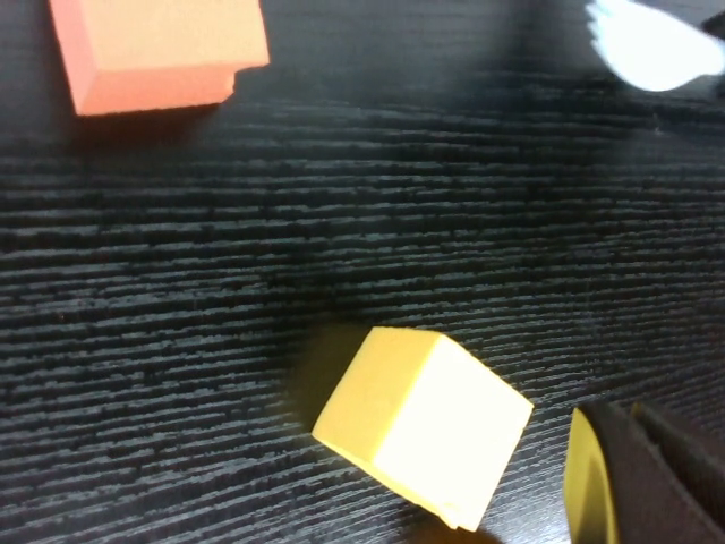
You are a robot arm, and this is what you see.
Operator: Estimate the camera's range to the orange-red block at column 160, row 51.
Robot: I'd estimate 5.7 in.
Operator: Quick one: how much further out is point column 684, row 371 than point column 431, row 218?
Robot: 1.9 in behind.
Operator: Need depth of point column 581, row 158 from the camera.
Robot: Approximately 9.7 in.
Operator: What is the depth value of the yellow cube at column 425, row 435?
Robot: I'd say 6.5 in.
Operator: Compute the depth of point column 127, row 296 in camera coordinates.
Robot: Looks like 6.8 in.
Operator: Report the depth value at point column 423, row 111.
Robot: I'd say 8.6 in.
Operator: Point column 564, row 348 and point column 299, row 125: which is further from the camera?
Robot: Point column 564, row 348, by depth.
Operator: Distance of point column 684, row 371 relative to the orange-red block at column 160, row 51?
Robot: Around 8.8 in.
